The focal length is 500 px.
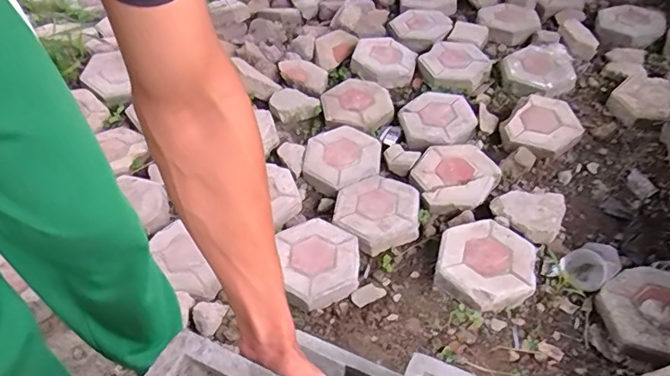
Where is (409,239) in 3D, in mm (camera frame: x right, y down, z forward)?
(169, 118, 1139)

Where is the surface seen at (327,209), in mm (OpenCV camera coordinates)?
(-18, 52, 1243)

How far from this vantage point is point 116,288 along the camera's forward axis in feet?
2.252

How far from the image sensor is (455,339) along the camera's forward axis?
0.989 metres

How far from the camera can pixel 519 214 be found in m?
1.105

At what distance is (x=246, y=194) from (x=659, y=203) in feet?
3.637

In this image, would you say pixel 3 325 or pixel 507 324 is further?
pixel 507 324

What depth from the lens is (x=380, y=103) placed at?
1.433m

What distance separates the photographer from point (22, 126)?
501 millimetres

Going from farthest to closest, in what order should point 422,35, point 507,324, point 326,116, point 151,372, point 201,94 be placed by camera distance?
point 422,35 → point 326,116 → point 507,324 → point 151,372 → point 201,94

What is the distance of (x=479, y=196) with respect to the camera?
1189 millimetres

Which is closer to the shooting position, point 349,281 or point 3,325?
point 3,325

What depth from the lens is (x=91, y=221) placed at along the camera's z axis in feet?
1.928

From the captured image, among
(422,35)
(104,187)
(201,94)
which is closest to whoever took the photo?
(201,94)

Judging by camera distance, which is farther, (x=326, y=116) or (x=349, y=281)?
(x=326, y=116)

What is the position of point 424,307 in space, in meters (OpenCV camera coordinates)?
(0.189, 0.252, 1.051)

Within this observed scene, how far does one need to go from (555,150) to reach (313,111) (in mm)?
660

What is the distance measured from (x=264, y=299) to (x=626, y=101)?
1324mm

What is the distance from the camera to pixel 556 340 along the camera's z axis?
982 millimetres

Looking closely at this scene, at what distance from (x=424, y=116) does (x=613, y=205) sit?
514mm

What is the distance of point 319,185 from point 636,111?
0.887 metres

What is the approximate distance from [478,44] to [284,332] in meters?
1.331

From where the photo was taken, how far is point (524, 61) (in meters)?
1.457
